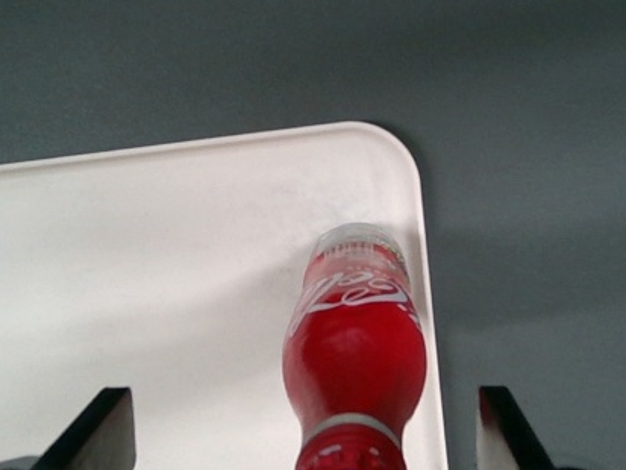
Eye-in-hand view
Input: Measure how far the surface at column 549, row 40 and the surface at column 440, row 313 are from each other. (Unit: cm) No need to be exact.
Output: About 15 cm
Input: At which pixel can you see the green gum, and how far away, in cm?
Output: No green gum in this image
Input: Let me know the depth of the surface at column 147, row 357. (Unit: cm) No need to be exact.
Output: About 33 cm
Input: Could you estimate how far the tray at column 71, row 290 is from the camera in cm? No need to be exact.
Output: About 32 cm
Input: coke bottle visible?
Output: Yes
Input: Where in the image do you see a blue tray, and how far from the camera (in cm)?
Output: Blue tray not visible
